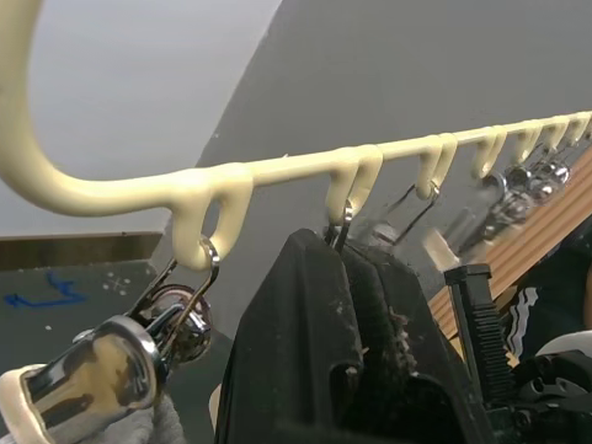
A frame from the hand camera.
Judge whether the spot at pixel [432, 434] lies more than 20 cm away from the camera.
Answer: nope
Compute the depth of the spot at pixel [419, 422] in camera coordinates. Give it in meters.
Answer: 0.064 m
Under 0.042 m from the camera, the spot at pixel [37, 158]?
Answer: nope
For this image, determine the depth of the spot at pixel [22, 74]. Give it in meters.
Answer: 0.066 m
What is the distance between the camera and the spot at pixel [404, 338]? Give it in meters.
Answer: 0.069 m
